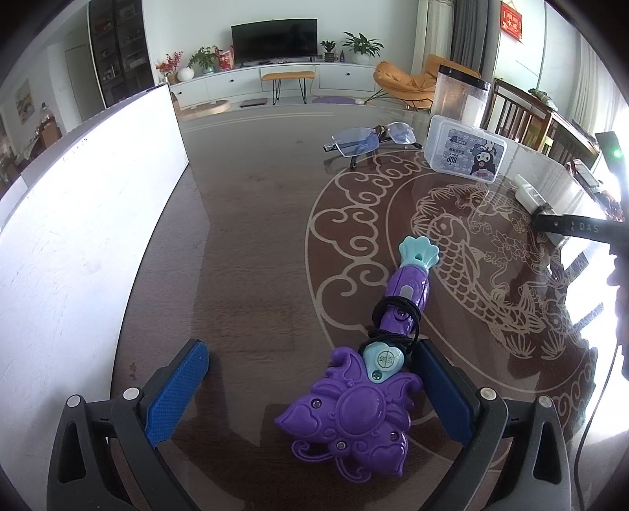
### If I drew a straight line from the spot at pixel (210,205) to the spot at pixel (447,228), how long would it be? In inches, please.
In the real scene, the spot at pixel (210,205) and the spot at pixel (447,228) are separated by 7.7 inches, point to point.

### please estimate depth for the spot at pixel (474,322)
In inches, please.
From where the picture was taken, the spot at pixel (474,322) is about 4.8 inches away.

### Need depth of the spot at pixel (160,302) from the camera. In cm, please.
Seen from the camera, the spot at pixel (160,302) lies at a depth of 13.3 centimeters.

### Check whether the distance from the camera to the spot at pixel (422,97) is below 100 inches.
yes

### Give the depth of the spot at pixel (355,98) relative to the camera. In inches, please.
Relative to the camera, the spot at pixel (355,98) sits at a depth of 80.3 inches.

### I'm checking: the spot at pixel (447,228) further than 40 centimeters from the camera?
no

